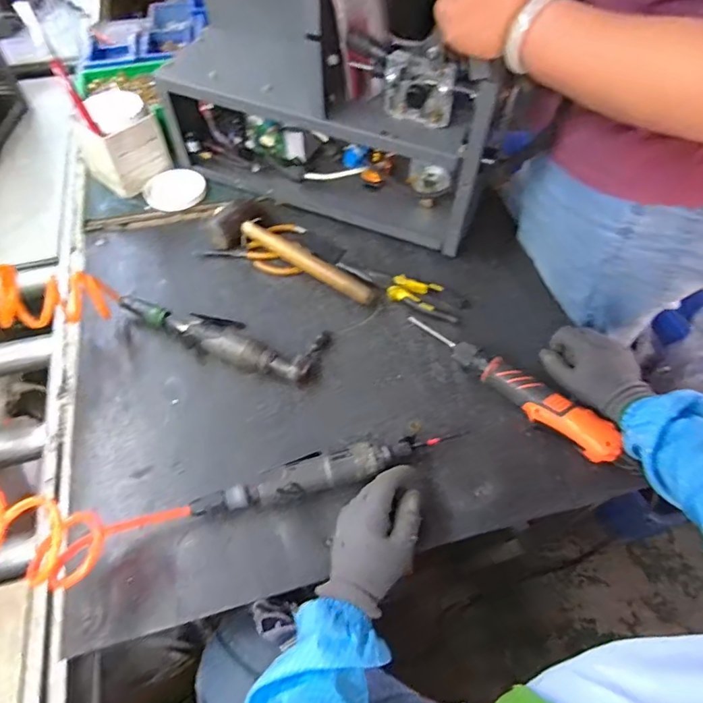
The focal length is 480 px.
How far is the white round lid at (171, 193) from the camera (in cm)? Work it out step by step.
Edge pixels: (142, 195), (207, 186)
True size parallel to the image plane ≈ 11.5 cm
Size in pixels = sqrt((207 - 142)^2 + (195 - 186)^2) = 66 px
Depth = focal length * true size / size in pixels = 480 * 11.5 / 66 = 83.6 cm
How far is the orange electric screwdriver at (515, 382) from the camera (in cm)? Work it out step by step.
Edge pixels: (410, 316), (621, 457)
True size parallel to the image plane ≈ 33.0 cm
Size in pixels = sqrt((621 - 410)^2 + (457 - 316)^2) = 254 px
Depth = focal length * true size / size in pixels = 480 * 33.0 / 254 = 62.4 cm
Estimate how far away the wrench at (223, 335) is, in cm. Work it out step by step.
Edge pixels: (118, 305), (330, 343)
True size parallel to the image plane ≈ 30.2 cm
Size in pixels = sqrt((330 - 118)^2 + (343 - 305)^2) = 215 px
Depth = focal length * true size / size in pixels = 480 * 30.2 / 215 = 67.4 cm
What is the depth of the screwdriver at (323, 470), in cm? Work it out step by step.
Edge pixels: (190, 503), (456, 437)
True size parallel to the image plane ≈ 32.0 cm
Size in pixels = sqrt((456 - 190)^2 + (503 - 437)^2) = 274 px
Depth = focal length * true size / size in pixels = 480 * 32.0 / 274 = 56.1 cm
